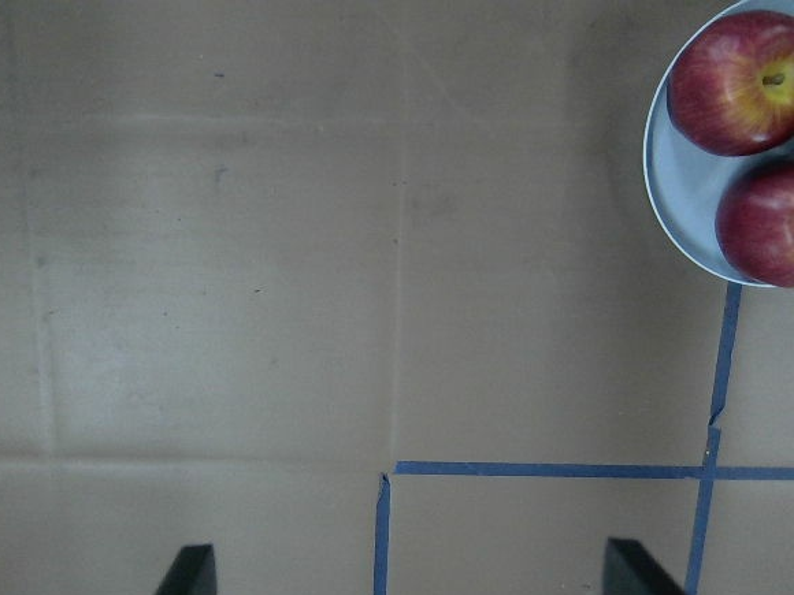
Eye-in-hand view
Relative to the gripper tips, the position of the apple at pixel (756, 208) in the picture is higher.
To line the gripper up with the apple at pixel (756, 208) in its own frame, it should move 22.5 cm to the right and 10.4 cm up.
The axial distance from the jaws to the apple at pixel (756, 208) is 23.2 cm.
